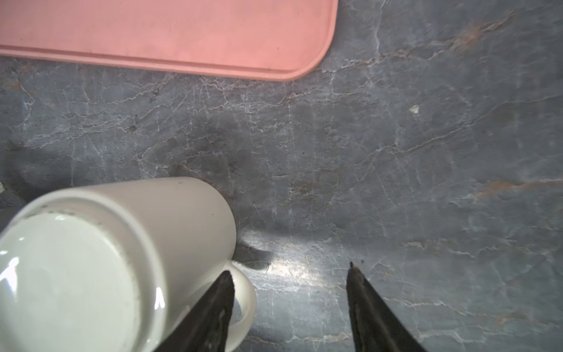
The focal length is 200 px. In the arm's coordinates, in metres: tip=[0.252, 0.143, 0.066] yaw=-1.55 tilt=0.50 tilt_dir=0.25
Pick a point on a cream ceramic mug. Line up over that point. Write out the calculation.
Cream ceramic mug: at (112, 254)
Going straight down, the gripper lands at: (296, 241)
Offset right in the image ≈ -0.065 m
Offset up in the image ≈ 0.019 m (measured parallel to the ground, though from here the point appears below the landing spot)
Image right, in the arm's axes = (cos(yaw), sin(yaw)) = (cos(-1.55), sin(-1.55)) = (0.021, -1.000)
Image up, in the arm's axes = (-sin(yaw), cos(yaw)) = (1.000, 0.021)
Move = offset right × image right + offset up × image up = -0.065 × (0.021, -1.000) + 0.019 × (1.000, 0.021) = (0.018, 0.065) m
Goal = tip + move = (0.252, 0.143) + (0.018, 0.065) = (0.270, 0.208) m
Distance to move = √(0.018² + 0.065²) = 0.067 m
Lined up already (within 0.02 m)? 0.067 ≥ 0.02, so no
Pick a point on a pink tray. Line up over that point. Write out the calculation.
Pink tray: at (261, 39)
Going straight down, the gripper lands at: (296, 241)
Offset right in the image ≈ -0.025 m
Offset up in the image ≈ 0.141 m
Image right, in the arm's axes = (cos(yaw), sin(yaw)) = (cos(-1.55), sin(-1.55)) = (0.021, -1.000)
Image up, in the arm's axes = (-sin(yaw), cos(yaw)) = (1.000, 0.021)
Move = offset right × image right + offset up × image up = -0.025 × (0.021, -1.000) + 0.141 × (1.000, 0.021) = (0.140, 0.028) m
Goal = tip + move = (0.252, 0.143) + (0.140, 0.028) = (0.392, 0.171) m
Distance to move = √(0.140² + 0.028²) = 0.143 m
Lined up already (within 0.02 m)? 0.143 ≥ 0.02, so no
